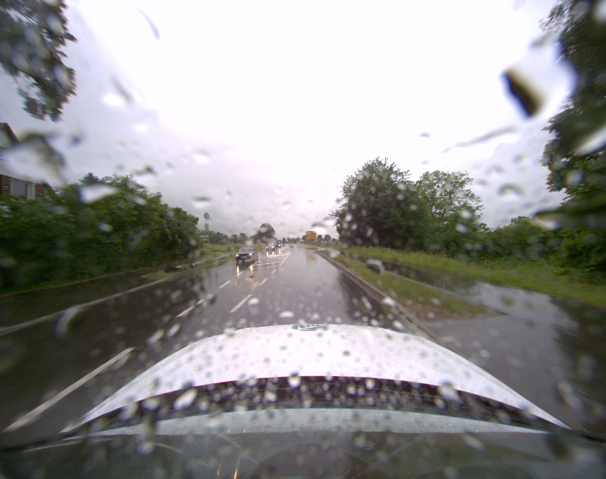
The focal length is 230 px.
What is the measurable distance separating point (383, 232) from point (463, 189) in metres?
17.9

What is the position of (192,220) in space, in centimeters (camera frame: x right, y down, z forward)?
(-969, -143, 1917)

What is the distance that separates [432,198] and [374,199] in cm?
1851

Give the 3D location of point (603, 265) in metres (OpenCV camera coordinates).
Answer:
(14.99, 1.36, 11.47)

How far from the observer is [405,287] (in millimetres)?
6490

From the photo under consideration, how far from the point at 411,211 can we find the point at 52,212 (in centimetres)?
3450

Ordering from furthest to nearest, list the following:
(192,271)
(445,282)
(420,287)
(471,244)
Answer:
(471,244), (192,271), (445,282), (420,287)

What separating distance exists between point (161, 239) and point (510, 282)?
19264 mm

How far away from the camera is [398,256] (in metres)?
16.0

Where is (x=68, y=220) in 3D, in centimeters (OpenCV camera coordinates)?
(-951, -69, 904)

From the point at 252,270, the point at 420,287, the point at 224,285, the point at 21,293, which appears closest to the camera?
the point at 420,287

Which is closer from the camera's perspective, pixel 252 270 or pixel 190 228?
pixel 190 228

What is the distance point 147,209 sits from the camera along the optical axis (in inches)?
519

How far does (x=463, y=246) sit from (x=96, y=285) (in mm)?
37049

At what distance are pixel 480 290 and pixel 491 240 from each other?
34123 millimetres

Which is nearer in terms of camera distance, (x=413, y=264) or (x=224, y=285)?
(x=224, y=285)

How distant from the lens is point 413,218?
3230cm

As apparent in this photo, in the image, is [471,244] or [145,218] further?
[471,244]

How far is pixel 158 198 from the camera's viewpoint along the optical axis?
1452 centimetres

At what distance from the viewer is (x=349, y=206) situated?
109ft

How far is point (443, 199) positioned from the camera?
43331mm

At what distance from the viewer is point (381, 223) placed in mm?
36043

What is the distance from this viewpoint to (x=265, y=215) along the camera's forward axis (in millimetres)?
24714
